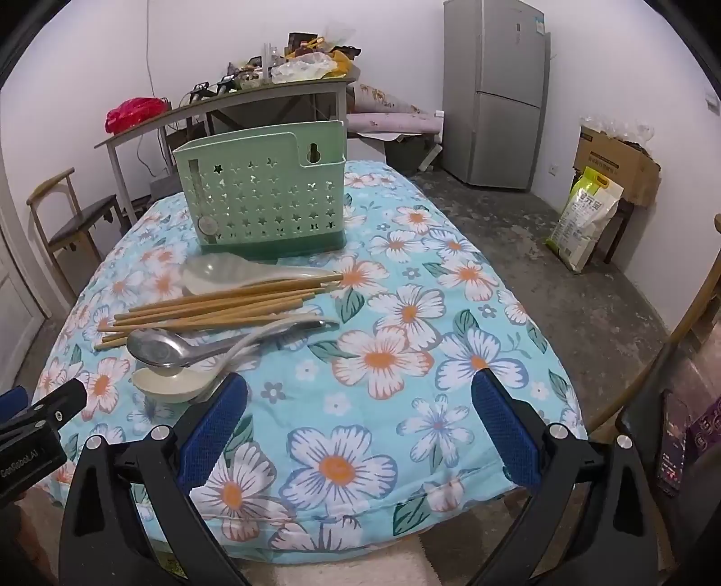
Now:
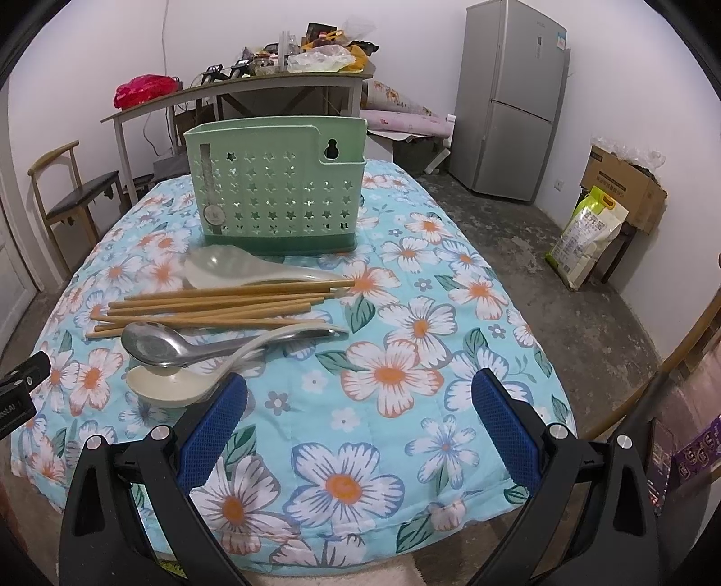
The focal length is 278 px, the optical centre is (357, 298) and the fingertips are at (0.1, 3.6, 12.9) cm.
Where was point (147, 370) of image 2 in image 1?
[151, 371]
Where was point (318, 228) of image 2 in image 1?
[307, 229]
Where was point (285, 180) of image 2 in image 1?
[270, 186]
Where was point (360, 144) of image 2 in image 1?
[340, 145]
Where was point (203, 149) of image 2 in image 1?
[191, 164]
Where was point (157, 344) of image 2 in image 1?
[160, 347]
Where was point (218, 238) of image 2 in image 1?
[213, 247]
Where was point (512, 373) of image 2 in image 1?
[505, 350]
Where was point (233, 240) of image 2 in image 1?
[227, 248]
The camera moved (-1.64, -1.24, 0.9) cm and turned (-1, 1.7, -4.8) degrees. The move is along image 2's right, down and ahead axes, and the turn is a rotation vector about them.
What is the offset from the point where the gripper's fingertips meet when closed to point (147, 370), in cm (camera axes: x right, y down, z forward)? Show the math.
In image 1: (151, 371)
Lens distortion: too large to triangulate
Depth ≈ 15.6 cm
Right of the camera ≈ -15.4 cm
Down from the camera ≈ 5.3 cm
From the fingertips = (right, down, depth) - fingertips = (-15.4, 5.3, 15.6) - (0.1, 3.6, 12.9) = (-15.5, 1.7, 2.7) cm
Is that point where the fingertips would close? no
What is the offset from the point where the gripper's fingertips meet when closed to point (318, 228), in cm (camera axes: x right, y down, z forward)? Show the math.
In image 1: (307, 229)
Lens distortion: too large to triangulate
Depth ≈ 28.2 cm
Right of the camera ≈ -4.0 cm
Down from the camera ≈ -7.3 cm
From the fingertips = (right, down, depth) - fingertips = (-4.0, -7.3, 28.2) - (0.1, 3.6, 12.9) = (-4.1, -10.9, 15.3) cm
Is that point where the fingertips would close? no
